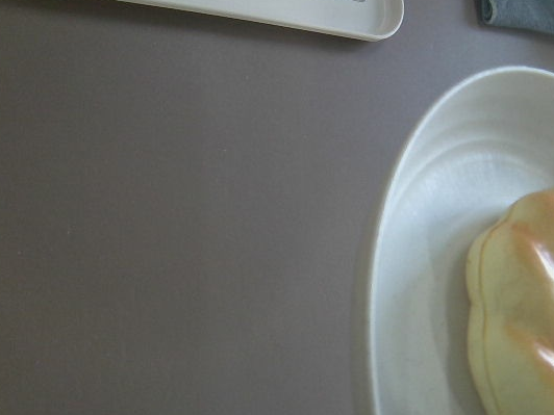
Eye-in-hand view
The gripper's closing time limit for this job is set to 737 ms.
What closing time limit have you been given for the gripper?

The gripper's closing time limit is 737 ms.

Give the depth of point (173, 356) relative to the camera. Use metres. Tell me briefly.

The z-distance from the camera to point (173, 356) is 0.296 m.

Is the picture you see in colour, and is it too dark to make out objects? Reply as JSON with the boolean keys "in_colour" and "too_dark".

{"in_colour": true, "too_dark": false}

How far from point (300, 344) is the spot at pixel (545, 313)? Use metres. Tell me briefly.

The spot at pixel (545, 313) and point (300, 344) are 0.190 m apart.

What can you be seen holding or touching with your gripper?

No gripper fingers are in view, and nothing can be seen being held or touched.

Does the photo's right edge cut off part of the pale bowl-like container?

Yes, the pale container runs out of view at the right edge.

